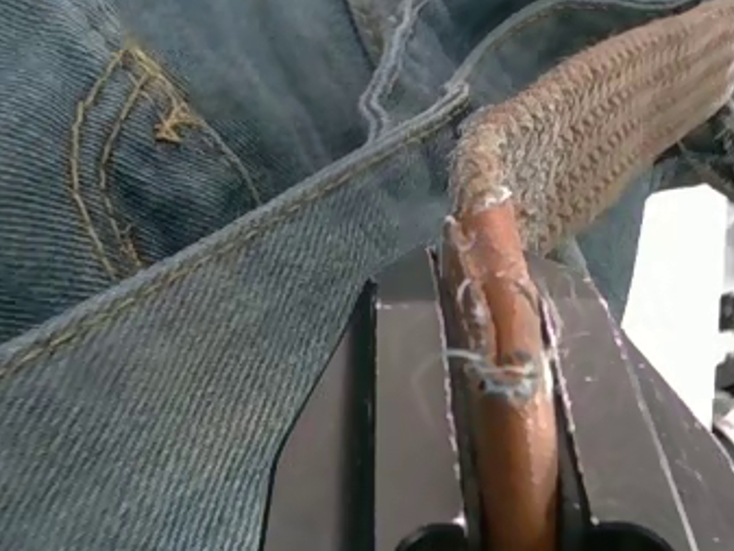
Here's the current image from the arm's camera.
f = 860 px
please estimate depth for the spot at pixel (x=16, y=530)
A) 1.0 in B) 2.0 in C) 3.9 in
C

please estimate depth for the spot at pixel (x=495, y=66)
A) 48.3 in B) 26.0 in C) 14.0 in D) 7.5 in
D

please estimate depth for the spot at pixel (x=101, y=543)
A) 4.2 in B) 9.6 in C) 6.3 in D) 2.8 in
A

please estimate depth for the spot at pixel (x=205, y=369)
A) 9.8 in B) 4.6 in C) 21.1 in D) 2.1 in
B

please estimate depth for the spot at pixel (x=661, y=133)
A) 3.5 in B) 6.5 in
B

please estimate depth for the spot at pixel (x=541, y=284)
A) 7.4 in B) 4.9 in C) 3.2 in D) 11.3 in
C

